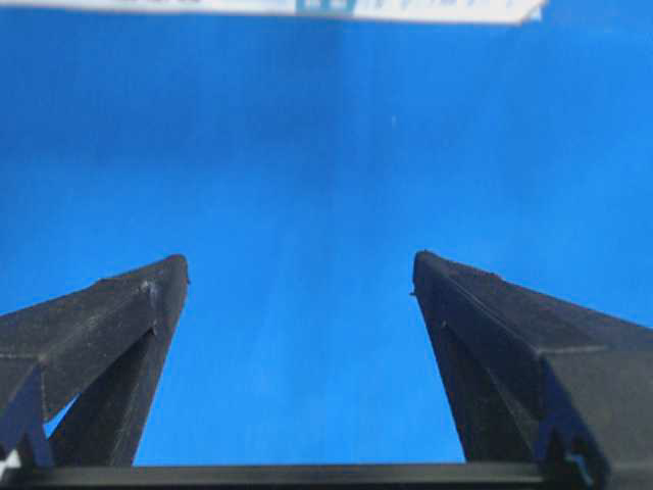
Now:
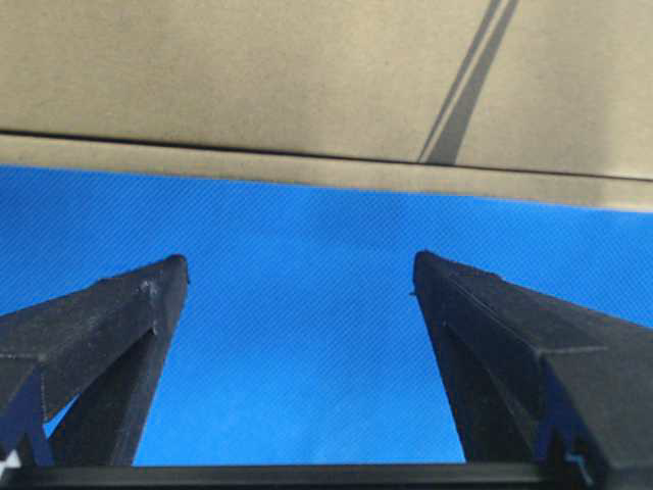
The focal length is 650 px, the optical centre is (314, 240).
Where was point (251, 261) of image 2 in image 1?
[226, 94]
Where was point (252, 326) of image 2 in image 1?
[229, 147]
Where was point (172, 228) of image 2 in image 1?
[163, 69]
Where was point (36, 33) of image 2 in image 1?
out of view
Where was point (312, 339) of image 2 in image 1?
[277, 157]
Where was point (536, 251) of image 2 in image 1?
[452, 79]
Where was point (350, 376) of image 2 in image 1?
[309, 186]
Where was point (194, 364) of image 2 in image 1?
[183, 181]
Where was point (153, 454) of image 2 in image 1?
[151, 257]
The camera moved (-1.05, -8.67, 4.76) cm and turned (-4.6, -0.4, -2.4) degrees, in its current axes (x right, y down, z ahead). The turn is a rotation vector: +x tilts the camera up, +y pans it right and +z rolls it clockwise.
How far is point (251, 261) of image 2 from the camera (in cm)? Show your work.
In image 1: (226, 94)
Lens distortion: small
Without the rotation = (226, 94) rotated by (4.6, 0.4, 2.4) degrees = (236, 35)
Shift in y = 35 − 261 = -226 px
Pixels from centre = 35 − 240 = -205 px
Depth = (focal length × move down − pixels from centre × move ahead) / shift = (650 × (-8.67) − (-205) × 4.76) / (-226) = (-5635.5 − (-975.8)) / (-226) = -4659.7 / (-226) = 20.6 cm
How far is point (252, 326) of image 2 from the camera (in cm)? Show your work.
In image 1: (229, 147)
Lens distortion: small
Without the rotation = (229, 147) rotated by (4.6, 0.4, 2.4) degrees = (237, 90)
Shift in y = 90 − 326 = -236 px
Pixels from centre = 90 − 240 = -150 px
Depth = (focal length × move down − pixels from centre × move ahead) / shift = (650 × (-8.67) − (-150) × 4.76) / (-236) = (-5635.5 − (-714)) / (-236) = -4921.5 / (-236) = 20.9 cm
